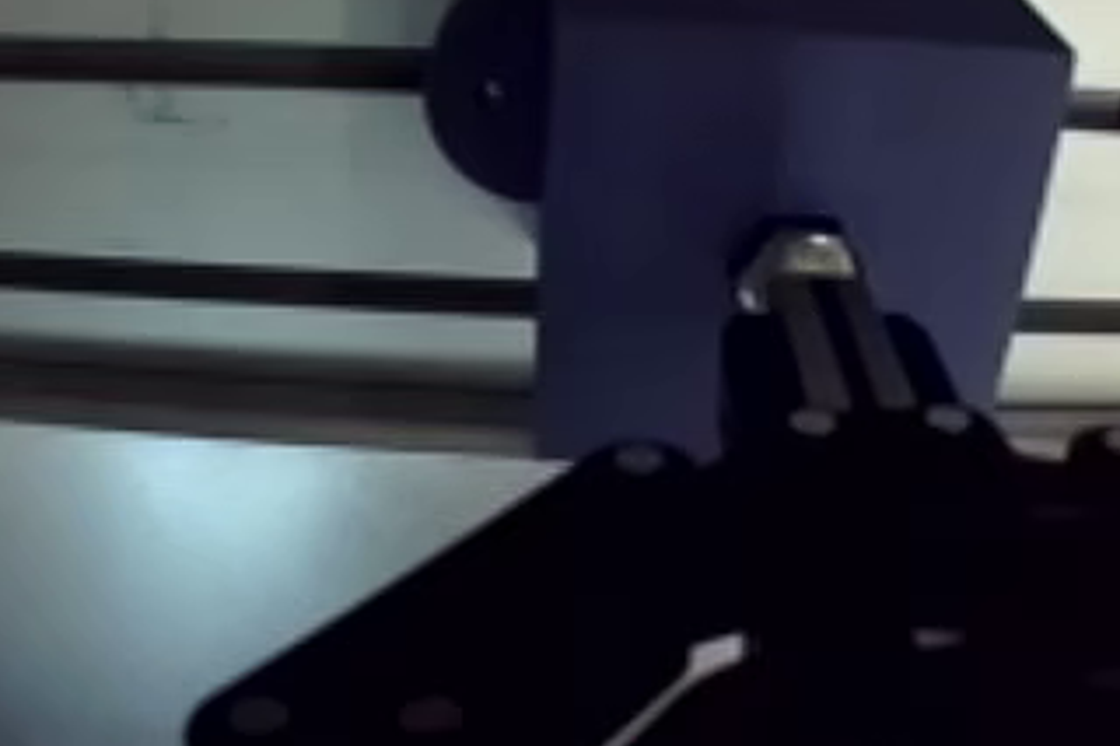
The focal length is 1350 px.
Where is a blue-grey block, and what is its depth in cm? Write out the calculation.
Location: (806, 71)
Edge pixels: (546, 173), (1042, 197)
Span in the image = sqrt((1042 - 546)^2 + (197 - 173)^2) = 497 px
True span ≈ 7.4 cm
Depth = focal length * true span / span in the image = 1350 * 7.4 / 497 = 20.1 cm
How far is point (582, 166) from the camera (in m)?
0.19
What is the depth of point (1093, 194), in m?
0.27
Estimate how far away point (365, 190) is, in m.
0.27
